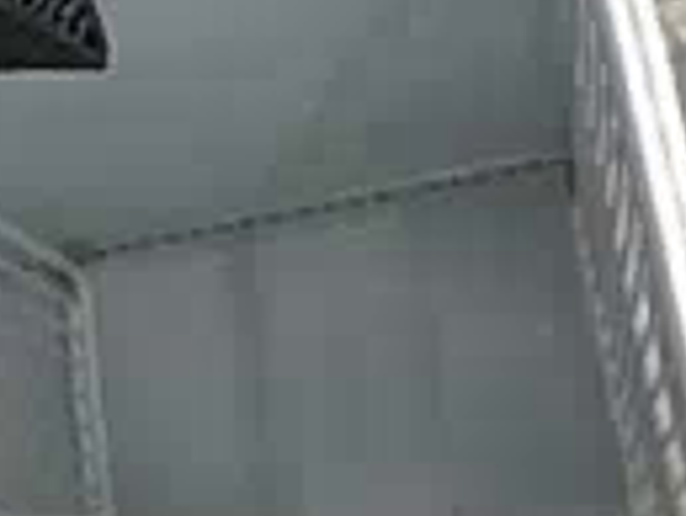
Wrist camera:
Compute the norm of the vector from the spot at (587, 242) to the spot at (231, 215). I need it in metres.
Close to 0.192 m.
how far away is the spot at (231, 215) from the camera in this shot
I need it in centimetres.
63.6 cm from the camera.
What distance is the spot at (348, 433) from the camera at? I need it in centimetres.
Looks like 63.8 cm.
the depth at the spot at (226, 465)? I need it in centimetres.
Roughly 64.4 cm.
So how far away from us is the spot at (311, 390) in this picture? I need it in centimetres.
Approximately 64.6 cm.
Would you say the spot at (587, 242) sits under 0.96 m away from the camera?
yes
